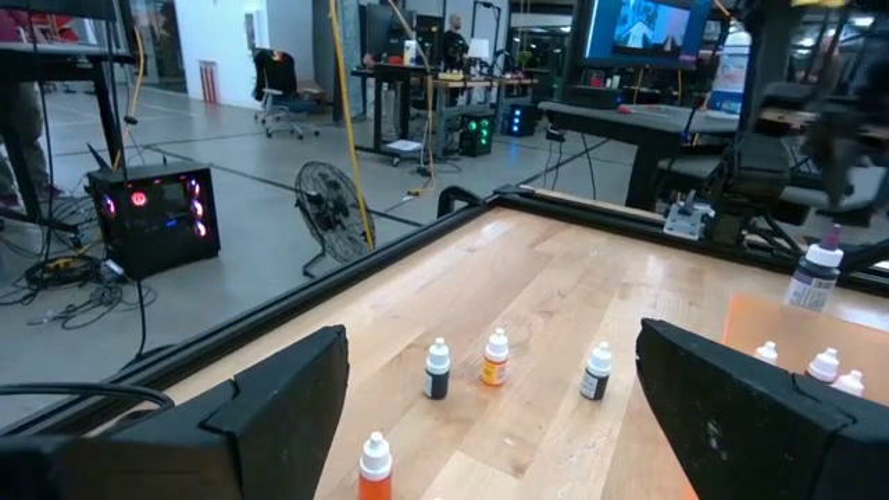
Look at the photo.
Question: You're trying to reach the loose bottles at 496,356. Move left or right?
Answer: Hmm, right.

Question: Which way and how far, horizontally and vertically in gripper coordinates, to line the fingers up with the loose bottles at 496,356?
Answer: It's 0.028 meters to the right and 0.144 meters down.

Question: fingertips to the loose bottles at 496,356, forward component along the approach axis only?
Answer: That'd be 0.215 meters.

